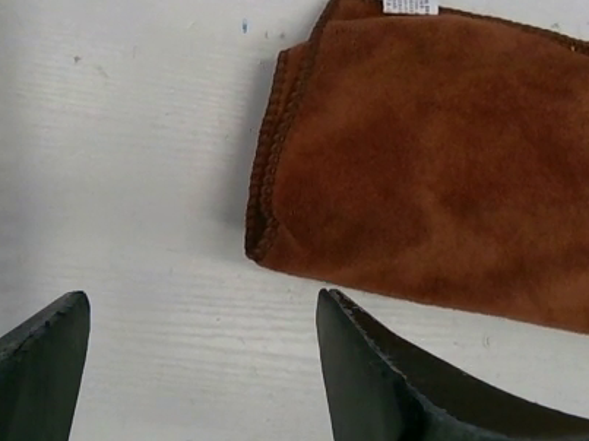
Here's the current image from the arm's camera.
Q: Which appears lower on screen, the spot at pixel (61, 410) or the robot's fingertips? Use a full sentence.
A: The spot at pixel (61, 410) is lower in the camera image.
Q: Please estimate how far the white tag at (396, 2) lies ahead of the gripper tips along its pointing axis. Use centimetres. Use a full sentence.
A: For the fingertips to be even with the white tag at (396, 2), the arm must advance 16.5cm.
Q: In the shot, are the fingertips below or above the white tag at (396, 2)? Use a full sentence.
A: In the shot, the fingertips are below the white tag at (396, 2).
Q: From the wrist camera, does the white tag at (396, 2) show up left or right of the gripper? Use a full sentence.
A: Horizontally, the white tag at (396, 2) is offset from the gripper to the right.
